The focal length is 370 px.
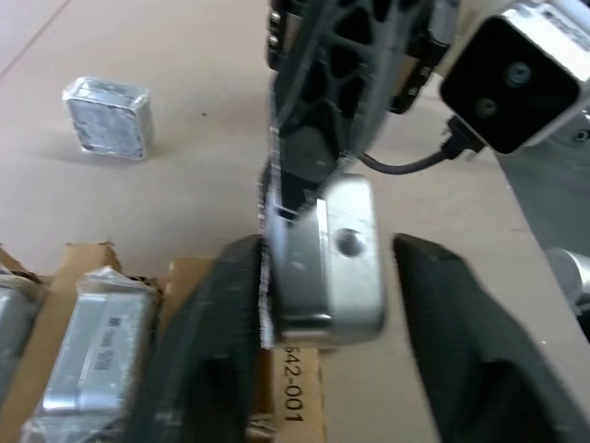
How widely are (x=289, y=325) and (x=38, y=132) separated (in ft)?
0.78

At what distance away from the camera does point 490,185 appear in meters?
0.27

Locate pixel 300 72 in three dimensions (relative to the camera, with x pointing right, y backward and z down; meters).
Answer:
(0.001, -0.074, -0.031)

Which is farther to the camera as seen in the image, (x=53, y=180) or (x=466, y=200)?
(x=466, y=200)

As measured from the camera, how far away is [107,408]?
4.24 inches

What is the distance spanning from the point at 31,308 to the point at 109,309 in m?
0.03

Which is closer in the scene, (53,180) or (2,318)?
(2,318)

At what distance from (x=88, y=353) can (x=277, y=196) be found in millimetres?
88

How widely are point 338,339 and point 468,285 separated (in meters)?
0.03

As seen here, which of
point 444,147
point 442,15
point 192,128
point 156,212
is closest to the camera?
point 442,15

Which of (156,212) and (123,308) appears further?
(156,212)

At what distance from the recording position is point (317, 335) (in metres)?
0.08

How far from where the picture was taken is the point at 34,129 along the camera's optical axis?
0.23 metres

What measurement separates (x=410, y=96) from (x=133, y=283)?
11.9 centimetres

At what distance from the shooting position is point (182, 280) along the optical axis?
0.487 ft

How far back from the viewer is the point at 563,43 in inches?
4.22

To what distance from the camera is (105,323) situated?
0.12 metres

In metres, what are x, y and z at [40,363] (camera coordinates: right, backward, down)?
(-0.086, -0.121, 0.048)

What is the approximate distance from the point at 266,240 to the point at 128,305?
0.07 meters

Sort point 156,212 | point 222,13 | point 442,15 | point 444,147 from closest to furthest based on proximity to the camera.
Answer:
point 442,15
point 444,147
point 156,212
point 222,13

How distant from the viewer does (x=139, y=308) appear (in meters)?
0.13

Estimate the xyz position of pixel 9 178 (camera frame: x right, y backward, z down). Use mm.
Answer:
(-164, -205, -26)

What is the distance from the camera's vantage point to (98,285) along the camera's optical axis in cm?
12.8
